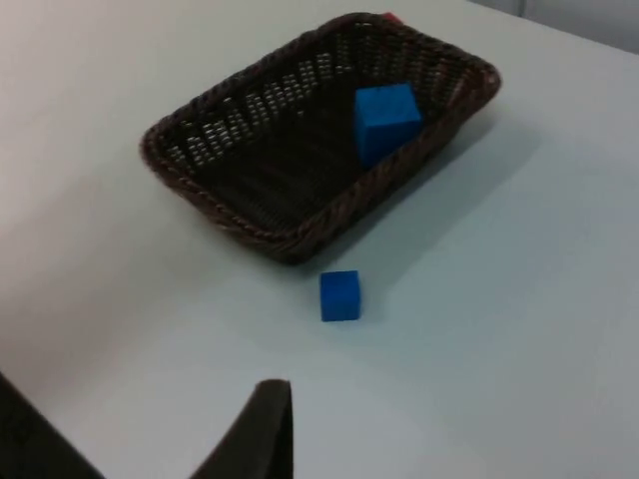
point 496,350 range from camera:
440 millimetres.
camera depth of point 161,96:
667 millimetres.
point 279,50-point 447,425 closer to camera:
Point 447,425.
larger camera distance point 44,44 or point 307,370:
Point 44,44.
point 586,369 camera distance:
427 millimetres.
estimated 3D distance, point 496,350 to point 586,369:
61 millimetres.
